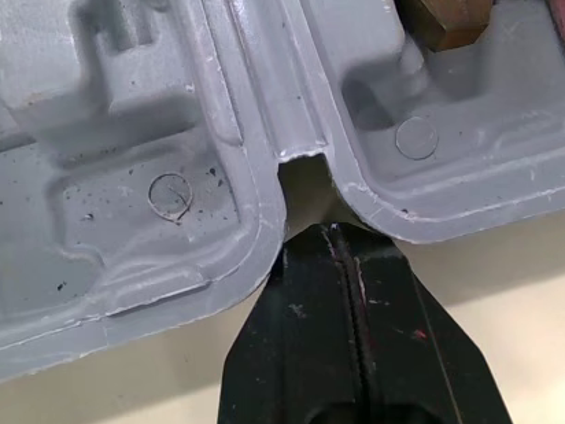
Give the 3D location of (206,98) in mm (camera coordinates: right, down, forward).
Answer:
(-12, -18, 85)

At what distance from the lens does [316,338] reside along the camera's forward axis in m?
0.066

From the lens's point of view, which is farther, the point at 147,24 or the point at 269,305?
the point at 147,24

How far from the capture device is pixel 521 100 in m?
0.105

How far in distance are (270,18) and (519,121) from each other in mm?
52

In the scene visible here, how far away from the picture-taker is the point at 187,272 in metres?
0.081

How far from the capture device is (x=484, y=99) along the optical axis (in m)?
0.106

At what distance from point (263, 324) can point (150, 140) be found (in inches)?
2.08

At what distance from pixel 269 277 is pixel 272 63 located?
0.034 m

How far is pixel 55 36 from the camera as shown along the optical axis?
91 millimetres

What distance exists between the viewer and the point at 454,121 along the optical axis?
0.106m

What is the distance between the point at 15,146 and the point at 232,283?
0.194ft

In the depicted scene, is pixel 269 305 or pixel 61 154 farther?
pixel 61 154

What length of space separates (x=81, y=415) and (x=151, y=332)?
31 millimetres

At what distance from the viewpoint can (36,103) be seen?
0.292 ft

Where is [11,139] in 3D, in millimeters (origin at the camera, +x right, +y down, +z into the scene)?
(-54, -15, 107)

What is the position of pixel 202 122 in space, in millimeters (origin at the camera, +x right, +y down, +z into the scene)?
(-16, -17, 105)

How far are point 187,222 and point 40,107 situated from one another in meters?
0.033

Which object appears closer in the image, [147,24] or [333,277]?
[333,277]

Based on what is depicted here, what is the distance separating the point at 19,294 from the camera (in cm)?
10.6

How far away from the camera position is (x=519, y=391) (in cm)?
10.2
